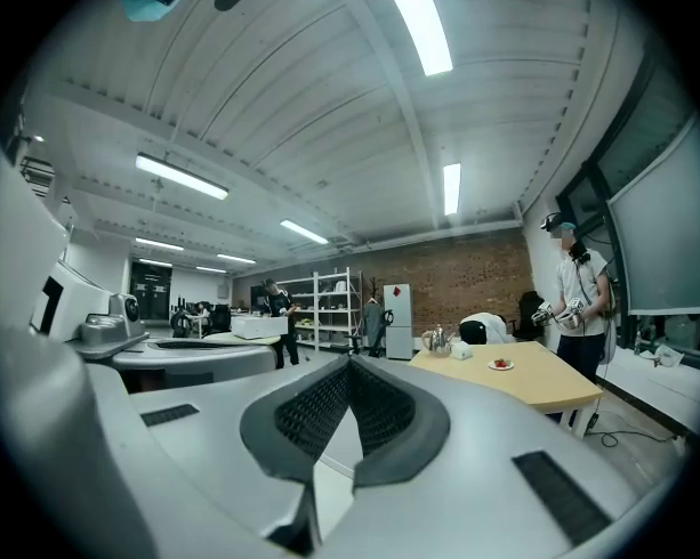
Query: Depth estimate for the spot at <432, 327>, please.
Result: About 340.5 cm.
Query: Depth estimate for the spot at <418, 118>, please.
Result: About 120.1 cm.
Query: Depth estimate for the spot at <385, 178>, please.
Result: About 215.0 cm.
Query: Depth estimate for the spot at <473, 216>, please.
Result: About 308.2 cm.
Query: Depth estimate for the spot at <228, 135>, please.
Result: About 121.5 cm.
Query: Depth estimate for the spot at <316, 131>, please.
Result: About 138.3 cm.
